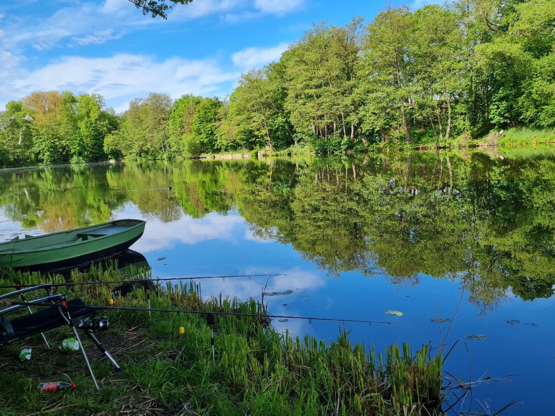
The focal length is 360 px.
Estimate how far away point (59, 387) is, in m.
3.23
